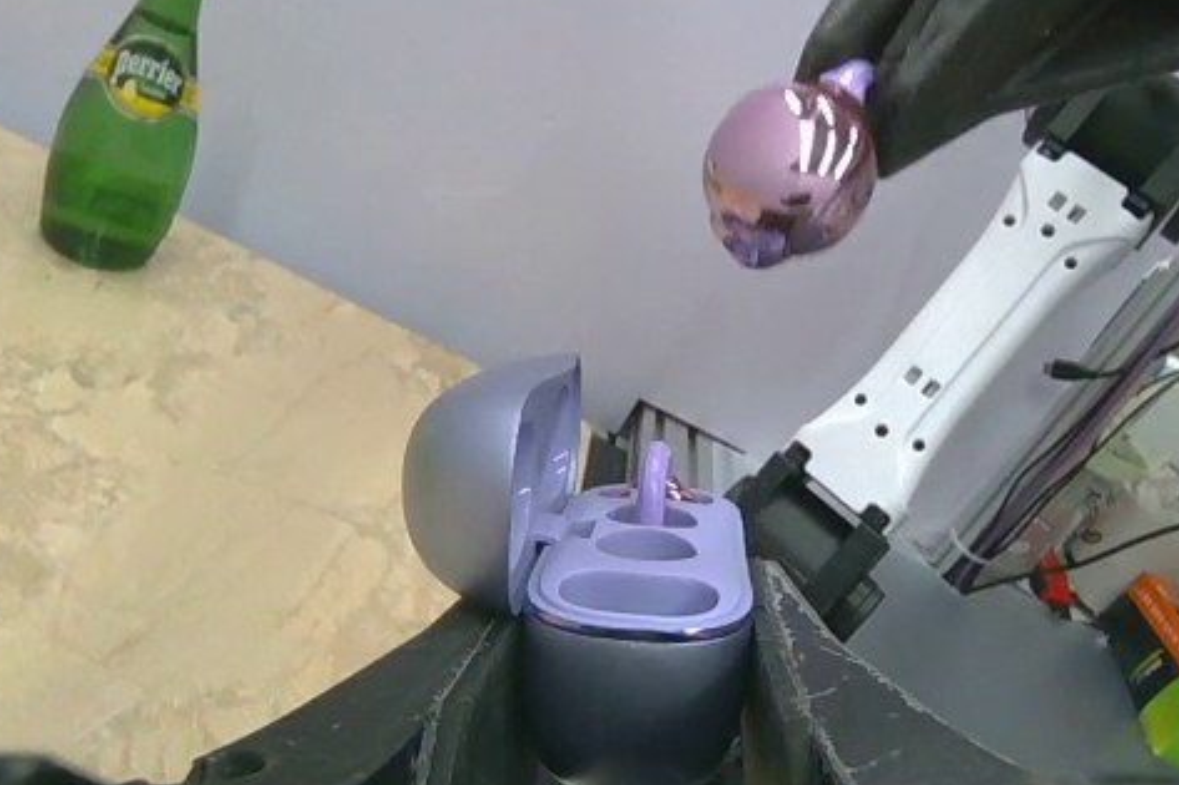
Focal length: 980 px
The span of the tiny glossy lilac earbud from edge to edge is 1.8 centimeters.
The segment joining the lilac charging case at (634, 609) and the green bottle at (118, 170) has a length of 54.5 centimeters.
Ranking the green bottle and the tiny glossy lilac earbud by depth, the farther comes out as the green bottle.
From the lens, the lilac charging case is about 11.4 centimeters away.
